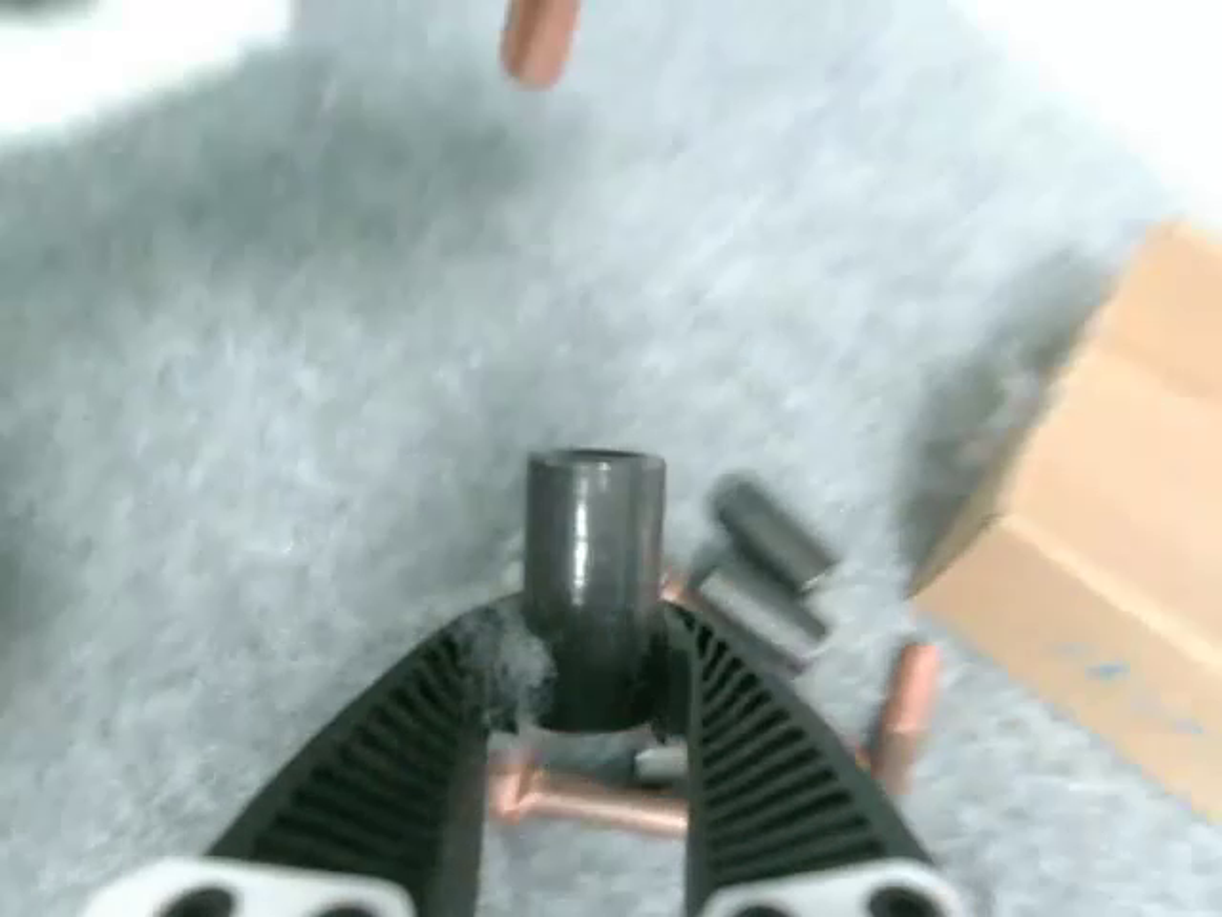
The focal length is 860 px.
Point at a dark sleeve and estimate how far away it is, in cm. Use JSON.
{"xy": [594, 564], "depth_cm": 11.3}
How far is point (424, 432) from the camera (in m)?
0.250
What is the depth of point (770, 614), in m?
0.221
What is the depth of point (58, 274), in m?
0.260
